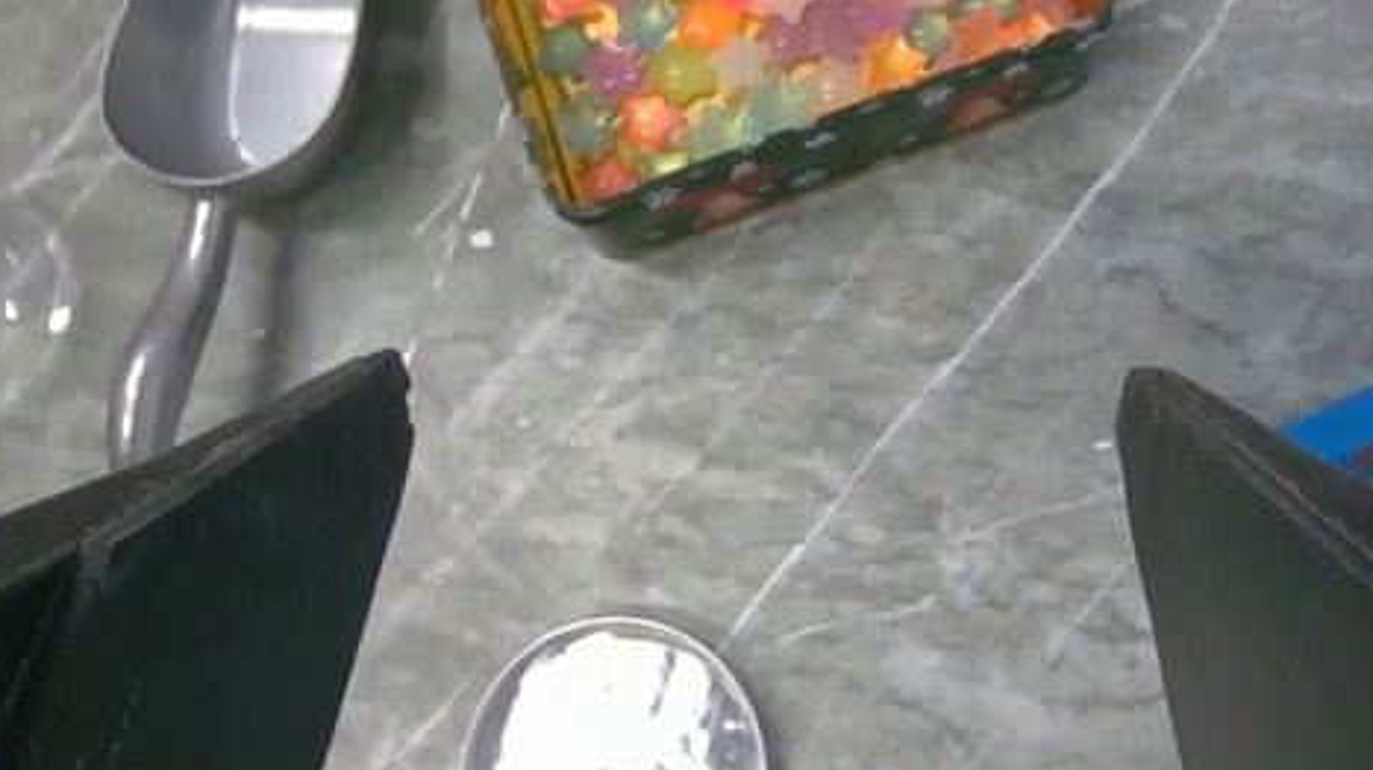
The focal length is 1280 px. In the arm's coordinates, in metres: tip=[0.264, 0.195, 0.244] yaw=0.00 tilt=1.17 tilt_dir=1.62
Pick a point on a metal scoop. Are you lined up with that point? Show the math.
Metal scoop: at (233, 51)
Where the gripper would land if it went straight down: (881, 524)
Error right in the picture ≈ -0.218 m
Error up in the picture ≈ 0.157 m
Picture right, in the arm's axes = (cos(yaw), sin(yaw)) = (cos(0.00), sin(0.00)) = (1.000, 0.000)
Picture up, in the arm's axes = (-sin(yaw), cos(yaw)) = (0.000, 1.000)
Move = error right · picture right + error up · picture up = -0.218 · (1.000, 0.000) + 0.157 · (0.000, 1.000) = (-0.218, 0.157) m
Goal = tip + move = (0.264, 0.195) + (-0.218, 0.157) = (0.046, 0.352) m
Distance to move = √((-0.218)² + 0.157²) = 0.269 m
Lined up (within 0.02 m)? 0.269 ≥ 0.02, so no
